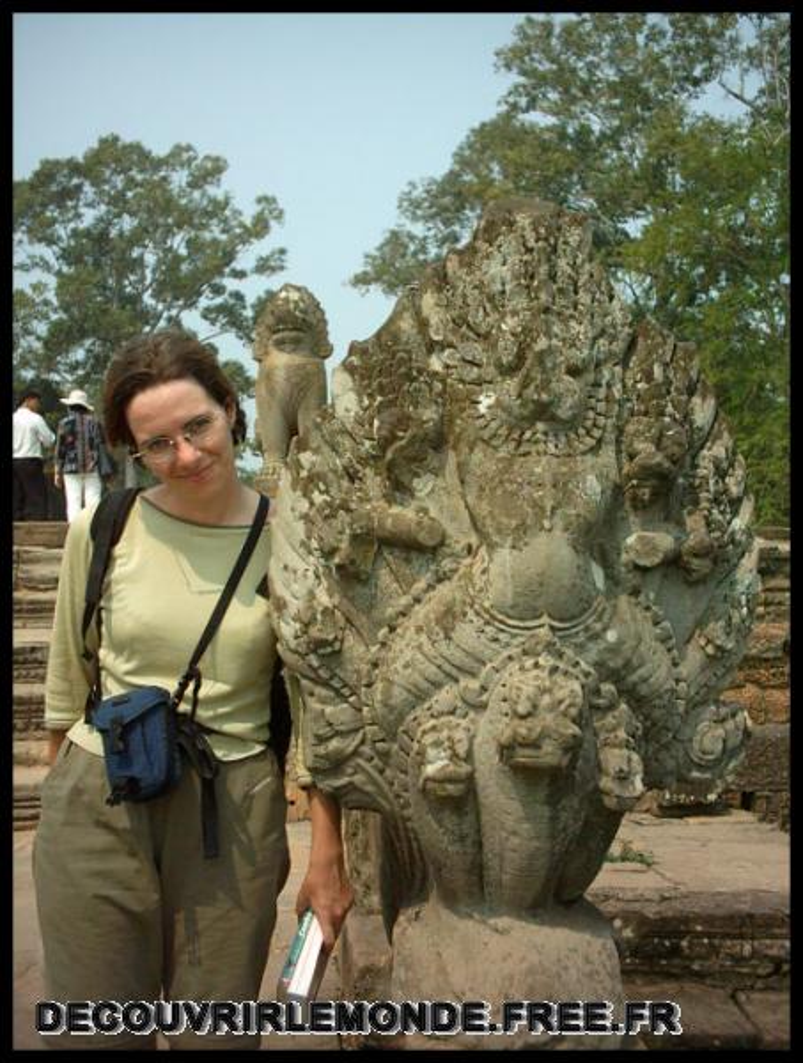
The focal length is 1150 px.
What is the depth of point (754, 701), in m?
5.637
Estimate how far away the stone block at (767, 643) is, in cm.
555.5
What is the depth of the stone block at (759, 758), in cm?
516.4
